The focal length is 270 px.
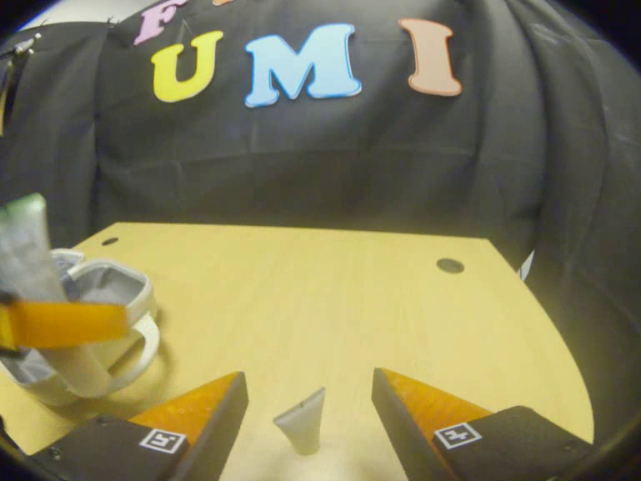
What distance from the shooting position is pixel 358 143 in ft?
2.18

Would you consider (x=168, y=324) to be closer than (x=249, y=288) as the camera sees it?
Yes

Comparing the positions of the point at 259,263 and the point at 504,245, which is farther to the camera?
the point at 504,245

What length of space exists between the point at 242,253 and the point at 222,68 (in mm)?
687

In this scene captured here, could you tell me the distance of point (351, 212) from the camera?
74.3 centimetres

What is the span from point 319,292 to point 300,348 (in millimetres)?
123

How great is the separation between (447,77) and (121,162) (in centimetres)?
119.3

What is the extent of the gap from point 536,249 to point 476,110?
47.8 centimetres

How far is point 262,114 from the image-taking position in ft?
2.24

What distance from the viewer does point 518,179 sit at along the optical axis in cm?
58.0

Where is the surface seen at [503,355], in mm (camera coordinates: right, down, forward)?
(239, 162, 252)

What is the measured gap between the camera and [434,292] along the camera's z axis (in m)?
0.39

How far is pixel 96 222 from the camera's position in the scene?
0.90m

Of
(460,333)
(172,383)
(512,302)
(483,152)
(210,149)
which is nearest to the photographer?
(172,383)

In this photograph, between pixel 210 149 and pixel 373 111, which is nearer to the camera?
pixel 373 111

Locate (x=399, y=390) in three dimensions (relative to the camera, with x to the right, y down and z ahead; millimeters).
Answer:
(41, 84, 109)

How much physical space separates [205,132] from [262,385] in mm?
812

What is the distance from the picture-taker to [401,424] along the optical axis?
0.08 metres

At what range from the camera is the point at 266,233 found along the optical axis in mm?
612

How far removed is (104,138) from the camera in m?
0.78

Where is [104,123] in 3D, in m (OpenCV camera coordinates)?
(-0.926, -0.603, 0.756)

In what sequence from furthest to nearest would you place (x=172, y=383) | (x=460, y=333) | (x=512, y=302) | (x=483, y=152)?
(x=483, y=152) → (x=512, y=302) → (x=460, y=333) → (x=172, y=383)

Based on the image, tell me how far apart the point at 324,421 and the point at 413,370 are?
0.12 metres
